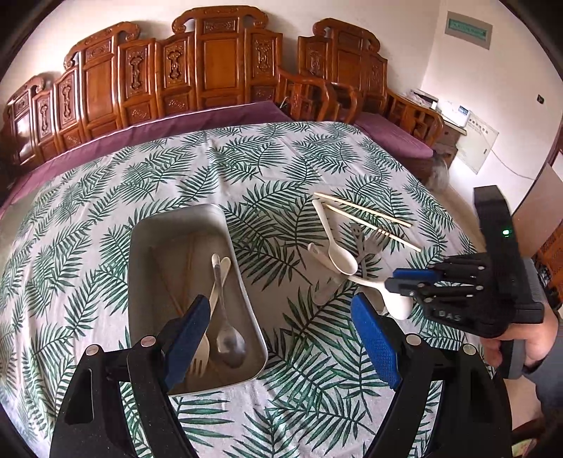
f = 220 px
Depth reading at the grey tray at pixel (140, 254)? 22.7 cm
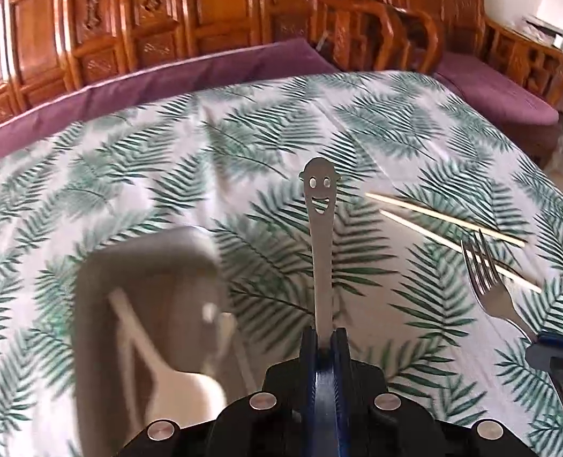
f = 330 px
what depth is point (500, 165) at 40.9 cm
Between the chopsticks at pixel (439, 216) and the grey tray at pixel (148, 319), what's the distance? 30.8 cm
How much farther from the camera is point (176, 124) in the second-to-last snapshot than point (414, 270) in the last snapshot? 51.6 cm
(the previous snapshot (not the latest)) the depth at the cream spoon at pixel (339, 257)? 28.9 cm
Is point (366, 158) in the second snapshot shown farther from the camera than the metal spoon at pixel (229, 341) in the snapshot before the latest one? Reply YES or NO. YES
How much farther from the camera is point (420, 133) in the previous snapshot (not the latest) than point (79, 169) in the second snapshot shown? 63.1 cm
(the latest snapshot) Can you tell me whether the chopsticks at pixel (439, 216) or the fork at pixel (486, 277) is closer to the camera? the fork
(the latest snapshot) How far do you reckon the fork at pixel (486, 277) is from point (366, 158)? 20.9 cm
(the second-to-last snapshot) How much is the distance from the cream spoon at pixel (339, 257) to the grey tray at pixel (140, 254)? 26.1 cm
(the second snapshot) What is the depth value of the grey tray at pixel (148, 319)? 25.7 cm
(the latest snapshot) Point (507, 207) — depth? 34.7 cm
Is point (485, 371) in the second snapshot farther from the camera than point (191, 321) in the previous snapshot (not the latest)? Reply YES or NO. YES
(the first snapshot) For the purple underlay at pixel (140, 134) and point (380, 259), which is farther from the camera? the purple underlay at pixel (140, 134)
